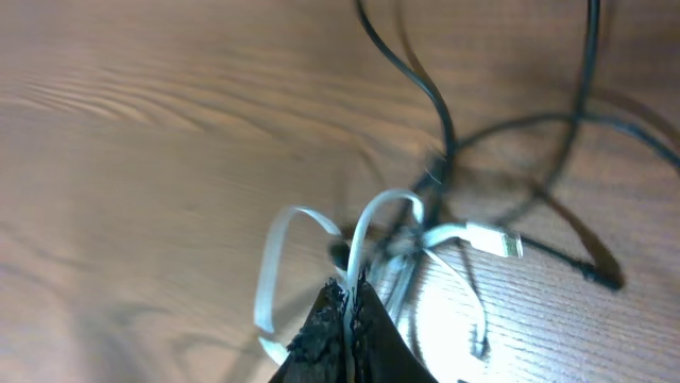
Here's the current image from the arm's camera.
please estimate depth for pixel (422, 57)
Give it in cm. It's roughly 21.8 centimetres from the lens.
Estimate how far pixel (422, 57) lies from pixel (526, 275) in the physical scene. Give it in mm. Roughly 144 millimetres in a straight line.
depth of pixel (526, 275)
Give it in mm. Pixel (526, 275) sits about 193 millimetres away.
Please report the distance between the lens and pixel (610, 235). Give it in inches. The depth is 6.9 inches.
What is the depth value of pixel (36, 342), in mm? It's roughly 477 millimetres from the lens.
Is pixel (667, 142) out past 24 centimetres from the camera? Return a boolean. False
